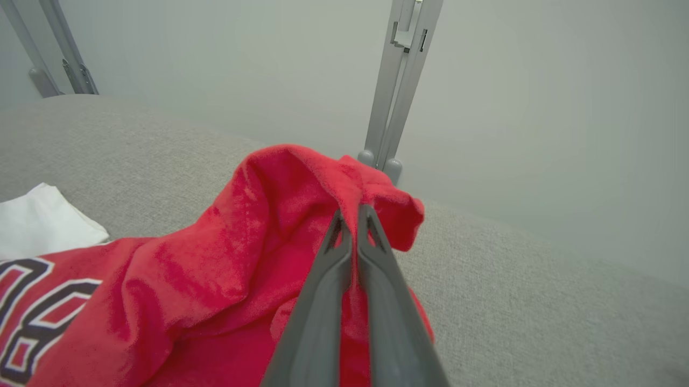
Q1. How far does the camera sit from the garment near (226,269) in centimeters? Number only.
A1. 13.6

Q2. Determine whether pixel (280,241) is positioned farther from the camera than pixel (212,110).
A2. No

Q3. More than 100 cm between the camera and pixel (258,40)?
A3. No

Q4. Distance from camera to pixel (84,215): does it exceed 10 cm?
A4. Yes

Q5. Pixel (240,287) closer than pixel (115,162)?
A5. Yes

